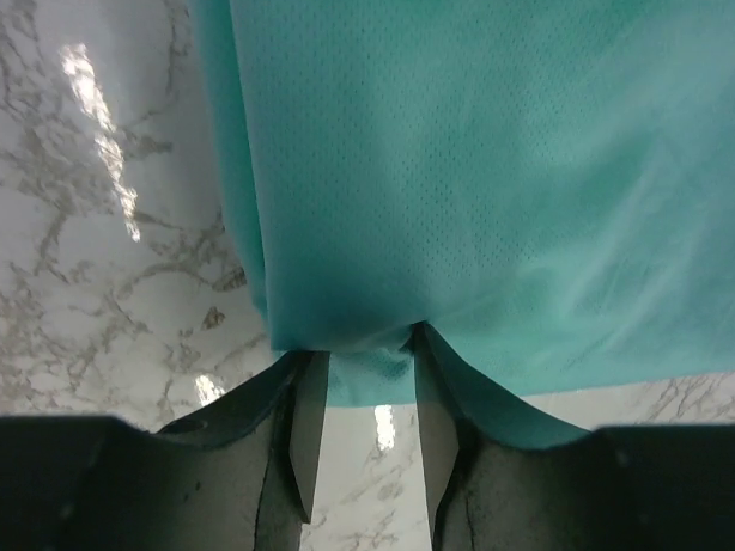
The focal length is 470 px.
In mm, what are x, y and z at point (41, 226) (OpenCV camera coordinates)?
(-77, -12, 111)

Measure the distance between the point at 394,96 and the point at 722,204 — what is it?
0.120 metres

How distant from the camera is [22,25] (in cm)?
9.1

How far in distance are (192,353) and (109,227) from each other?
0.149ft

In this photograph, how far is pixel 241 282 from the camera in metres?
0.135

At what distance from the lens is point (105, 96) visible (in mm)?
101

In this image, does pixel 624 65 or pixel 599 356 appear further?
pixel 599 356

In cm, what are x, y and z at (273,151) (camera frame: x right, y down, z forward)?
(-2.2, -2.8, 10.8)

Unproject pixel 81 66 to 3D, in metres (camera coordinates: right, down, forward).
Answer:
(-0.059, -0.043, 0.097)

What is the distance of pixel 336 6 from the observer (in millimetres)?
96

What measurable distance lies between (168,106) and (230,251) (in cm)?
4.0

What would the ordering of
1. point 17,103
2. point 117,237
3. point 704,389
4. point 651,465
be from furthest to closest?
point 704,389, point 117,237, point 17,103, point 651,465

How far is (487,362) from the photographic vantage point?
0.532ft

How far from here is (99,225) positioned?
0.376 ft

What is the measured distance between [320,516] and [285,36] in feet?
0.632

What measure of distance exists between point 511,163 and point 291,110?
59 mm

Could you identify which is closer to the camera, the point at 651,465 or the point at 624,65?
the point at 651,465

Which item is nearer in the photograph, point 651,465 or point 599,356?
point 651,465

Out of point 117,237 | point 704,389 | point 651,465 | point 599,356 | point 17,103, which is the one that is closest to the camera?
point 651,465

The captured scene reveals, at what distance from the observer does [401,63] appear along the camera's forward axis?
0.104 m

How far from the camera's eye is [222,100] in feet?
0.344

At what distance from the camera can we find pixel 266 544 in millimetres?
75

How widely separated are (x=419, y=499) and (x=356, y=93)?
0.193 m
